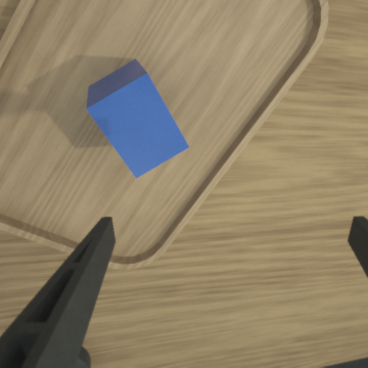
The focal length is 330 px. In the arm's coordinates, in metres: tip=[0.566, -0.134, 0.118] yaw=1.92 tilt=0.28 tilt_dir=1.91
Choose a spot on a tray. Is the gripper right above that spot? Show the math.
Tray: at (60, 154)
Spot straight below the gripper: (170, 130)
Error right in the picture: about -0.077 m
Error up in the picture: about -0.034 m
Picture right, in the arm's axes = (cos(yaw), sin(yaw)) = (cos(1.92), sin(1.92)) = (-0.342, 0.940)
Picture up, in the arm's axes = (-sin(yaw), cos(yaw)) = (-0.940, -0.342)
Move = error right * picture right + error up * picture up = -0.077 * (-0.342, 0.940) + (-0.034) * (-0.940, -0.342) = (0.058, -0.061) m
New position = tip + move = (0.566, -0.134) + (0.058, -0.061) = (0.624, -0.195) m
Length of the move = sqrt(0.058^2 + (-0.061)^2) = 0.084 m
Lined up (within 0.02 m)? 0.084 >= 0.02, so no
